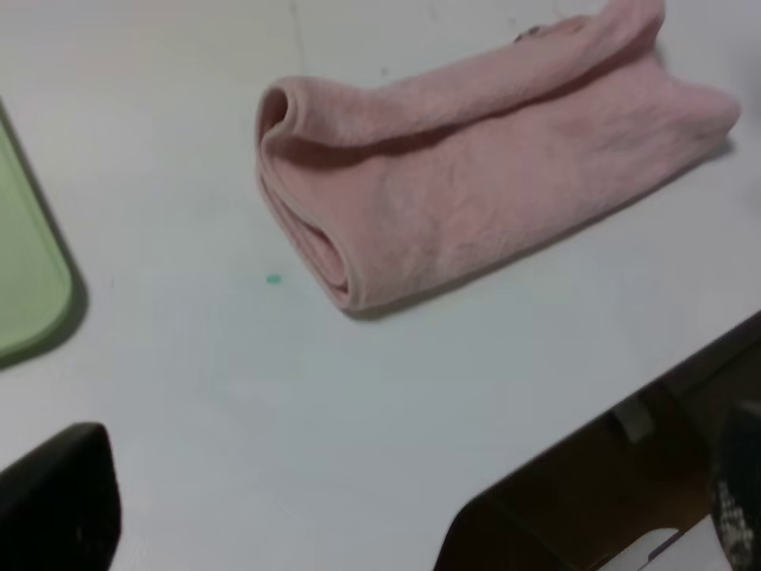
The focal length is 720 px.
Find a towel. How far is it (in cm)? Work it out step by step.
Pixel: (408, 184)
Edges: (476, 56), (526, 249)
Span in pixels = √((526 − 476)² + (249 − 56)²) = 199 px
True span ≈ 13.3 cm
Depth = focal length × true span ÷ span in pixels = 720 × 13.3 ÷ 199 = 48.1 cm
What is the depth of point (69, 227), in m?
0.417
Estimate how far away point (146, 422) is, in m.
0.360
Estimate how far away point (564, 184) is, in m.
0.459
